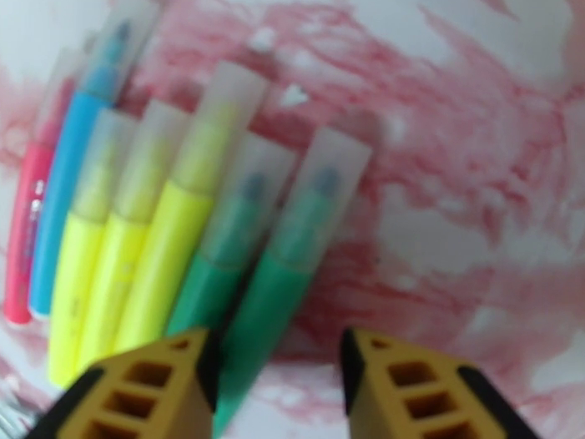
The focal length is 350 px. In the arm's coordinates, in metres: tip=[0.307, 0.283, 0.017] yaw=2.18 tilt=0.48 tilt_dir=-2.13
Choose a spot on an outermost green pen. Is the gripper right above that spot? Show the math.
Outermost green pen: at (277, 285)
Spot straight below the gripper: (297, 331)
Offset right in the picture ≈ -0.003 m
Offset up in the picture ≈ 0.020 m
Picture right, in the arm's axes = (cos(yaw), sin(yaw)) = (cos(2.18), sin(2.18)) = (-0.572, 0.820)
Picture up, in the arm's axes = (-sin(yaw), cos(yaw)) = (-0.820, -0.572)
Move = offset right × picture right + offset up × picture up = -0.003 × (-0.572, 0.820) + 0.020 × (-0.820, -0.572) = (-0.015, -0.014) m
New position = tip + move = (0.307, 0.283) + (-0.015, -0.014) = (0.292, 0.269) m
Length of the move = √((-0.015)² + (-0.014)²) = 0.021 m
Lined up (within 0.02 m)? 0.021 ≥ 0.02, so no
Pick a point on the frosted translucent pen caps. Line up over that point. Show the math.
Frosted translucent pen caps: at (233, 101)
Spot straight below the gripper: (297, 331)
Offset right in the picture ≈ -0.016 m
Offset up in the picture ≈ 0.070 m
Picture right, in the arm's axes = (cos(yaw), sin(yaw)) = (cos(2.18), sin(2.18)) = (-0.572, 0.820)
Picture up, in the arm's axes = (-sin(yaw), cos(yaw)) = (-0.820, -0.572)
Move = offset right × picture right + offset up × picture up = -0.016 × (-0.572, 0.820) + 0.070 × (-0.820, -0.572) = (-0.048, -0.053) m
New position = tip + move = (0.307, 0.283) + (-0.048, -0.053) = (0.259, 0.230) m
Length of the move = √((-0.048)² + (-0.053)²) = 0.072 m
Already lined up (within 0.02 m)? 0.072 ≥ 0.02, so no
